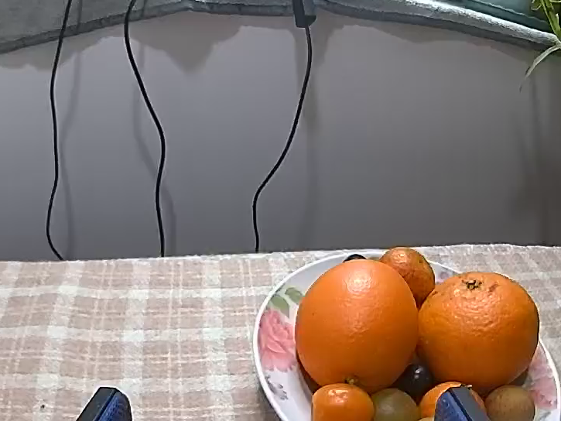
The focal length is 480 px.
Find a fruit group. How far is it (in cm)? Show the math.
Position in the image: (359, 313)
Edges: (297, 317), (417, 331)
Apparent span = √((417 − 297)² + (331 − 317)²) = 121 px
True span ≈ 6.1 cm
Depth = focal length × true span ÷ apparent span = 480 × 6.1 ÷ 121 = 24.2 cm
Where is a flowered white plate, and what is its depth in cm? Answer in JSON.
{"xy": [285, 386], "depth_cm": 22.8}
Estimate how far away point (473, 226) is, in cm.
62.6
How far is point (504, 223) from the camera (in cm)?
63.6
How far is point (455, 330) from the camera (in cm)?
23.4
